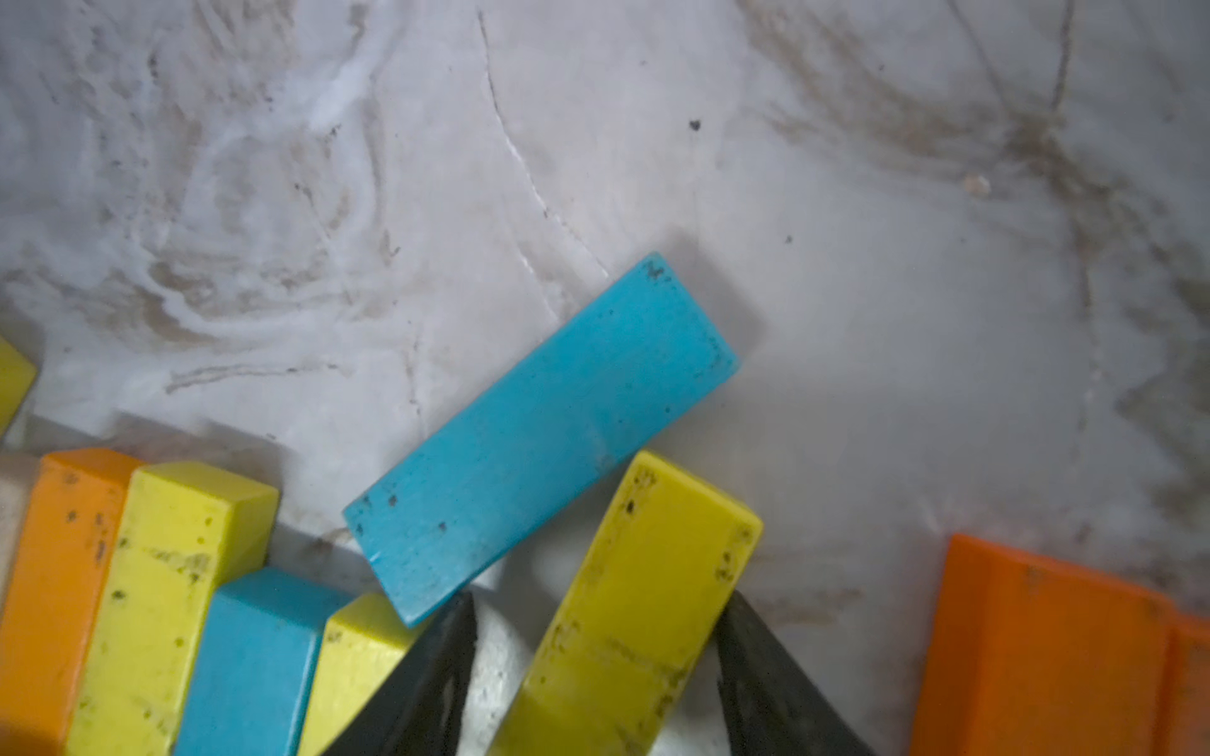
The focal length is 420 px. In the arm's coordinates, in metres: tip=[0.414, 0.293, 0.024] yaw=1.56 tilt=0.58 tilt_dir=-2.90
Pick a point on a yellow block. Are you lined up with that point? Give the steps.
Yellow block: at (641, 590)
Going straight down, the gripper lands at: (599, 616)
Gap right in the picture ≈ 0.011 m
Gap up in the picture ≈ 0.010 m
Picture right, in the arm's axes = (cos(yaw), sin(yaw)) = (cos(1.56), sin(1.56)) = (0.011, 1.000)
Picture up, in the arm's axes = (-sin(yaw), cos(yaw)) = (-1.000, 0.011)
Move = gap right × picture right + gap up × picture up = 0.011 × (0.011, 1.000) + 0.010 × (-1.000, 0.011) = (-0.010, 0.011) m
Target = tip + move = (0.414, 0.293) + (-0.010, 0.011) = (0.404, 0.304) m
Length of the move = √((-0.010)² + 0.011²) = 0.015 m
Lined up (within 0.02 m)? 0.015 < 0.02, so yes
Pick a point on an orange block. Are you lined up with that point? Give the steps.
Orange block: at (1060, 653)
Going straight down, the gripper lands at: (599, 616)
Gap right in the picture ≈ 0.086 m
Gap up in the picture ≈ 0.002 m
Picture right, in the arm's axes = (cos(yaw), sin(yaw)) = (cos(1.56), sin(1.56)) = (0.011, 1.000)
Picture up, in the arm's axes = (-sin(yaw), cos(yaw)) = (-1.000, 0.011)
Move = gap right × picture right + gap up × picture up = 0.086 × (0.011, 1.000) + 0.002 × (-1.000, 0.011) = (-0.001, 0.086) m
Target = tip + move = (0.414, 0.293) + (-0.001, 0.086) = (0.413, 0.379) m
Length of the move = √((-0.001)² + 0.086²) = 0.086 m
Lined up (within 0.02 m)? 0.086 ≥ 0.02, so no
